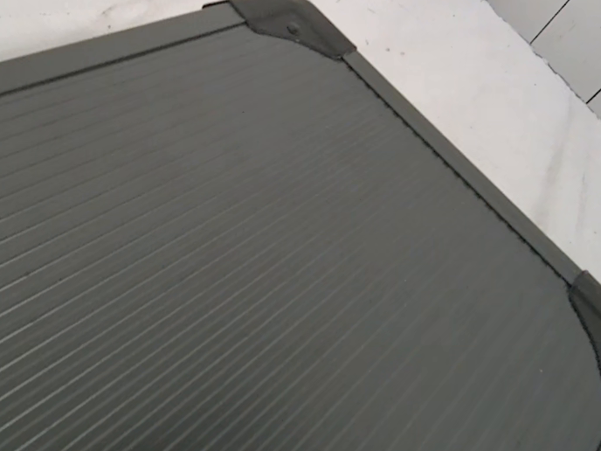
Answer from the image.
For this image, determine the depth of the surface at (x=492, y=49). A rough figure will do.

roughly 525 millimetres

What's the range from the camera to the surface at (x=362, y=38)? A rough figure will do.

roughly 439 millimetres

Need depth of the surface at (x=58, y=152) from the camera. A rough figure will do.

roughly 239 millimetres

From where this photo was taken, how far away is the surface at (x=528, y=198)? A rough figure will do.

roughly 419 millimetres

